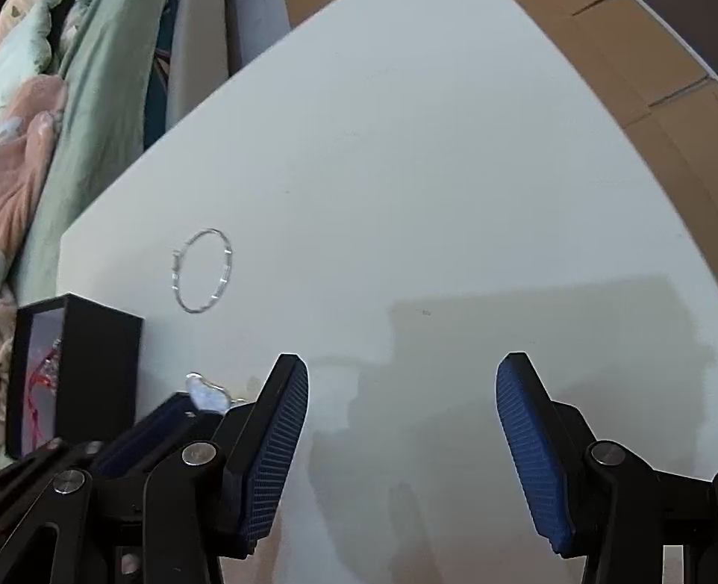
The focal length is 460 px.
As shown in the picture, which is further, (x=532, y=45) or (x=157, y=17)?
(x=157, y=17)

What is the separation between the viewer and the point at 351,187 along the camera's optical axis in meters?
0.216

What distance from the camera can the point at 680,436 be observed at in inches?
4.54

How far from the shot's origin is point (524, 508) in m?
0.139

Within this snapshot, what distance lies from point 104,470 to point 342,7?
11.44 inches

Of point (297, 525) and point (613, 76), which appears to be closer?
point (297, 525)

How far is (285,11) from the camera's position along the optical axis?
1.111 m

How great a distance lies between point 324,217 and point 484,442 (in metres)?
0.127

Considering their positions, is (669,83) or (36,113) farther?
(36,113)

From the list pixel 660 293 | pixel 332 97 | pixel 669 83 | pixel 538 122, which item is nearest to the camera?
pixel 660 293

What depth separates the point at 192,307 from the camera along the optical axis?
259 millimetres

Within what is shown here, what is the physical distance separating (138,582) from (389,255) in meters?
0.158

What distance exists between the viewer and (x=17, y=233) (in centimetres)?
48.1

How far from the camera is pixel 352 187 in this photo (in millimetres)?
215

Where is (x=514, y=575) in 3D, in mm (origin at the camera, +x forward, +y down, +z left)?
(133, 101, -51)

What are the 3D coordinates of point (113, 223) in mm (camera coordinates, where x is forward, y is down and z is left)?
(343, -52, 206)

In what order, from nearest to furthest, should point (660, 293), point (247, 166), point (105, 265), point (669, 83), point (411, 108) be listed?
point (660, 293), point (411, 108), point (247, 166), point (105, 265), point (669, 83)

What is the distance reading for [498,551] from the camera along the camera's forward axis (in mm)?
139

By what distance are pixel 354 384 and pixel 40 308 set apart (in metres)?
0.242

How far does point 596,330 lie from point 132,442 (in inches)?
6.83

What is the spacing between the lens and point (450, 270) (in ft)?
0.582

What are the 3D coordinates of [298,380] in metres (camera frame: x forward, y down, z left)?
(0.118, 0.023, 0.016)

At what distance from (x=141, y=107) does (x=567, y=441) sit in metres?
0.736
